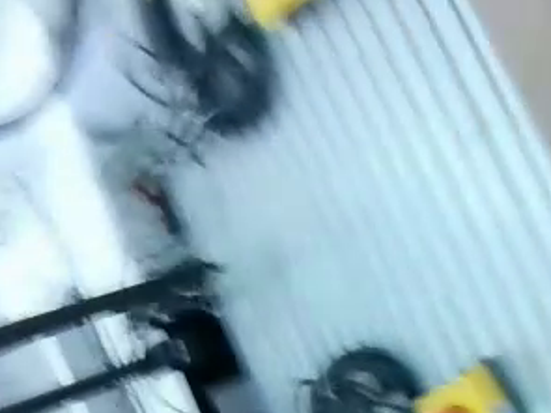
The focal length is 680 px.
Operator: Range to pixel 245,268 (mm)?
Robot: approximately 908 millimetres
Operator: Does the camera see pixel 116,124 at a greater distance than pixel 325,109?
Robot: yes
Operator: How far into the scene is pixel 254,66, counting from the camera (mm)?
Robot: approximately 811 millimetres
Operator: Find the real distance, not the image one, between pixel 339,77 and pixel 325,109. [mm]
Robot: approximately 40 millimetres
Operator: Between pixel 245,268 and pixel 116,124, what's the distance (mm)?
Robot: approximately 331 millimetres
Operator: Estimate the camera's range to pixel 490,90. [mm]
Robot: approximately 598 millimetres
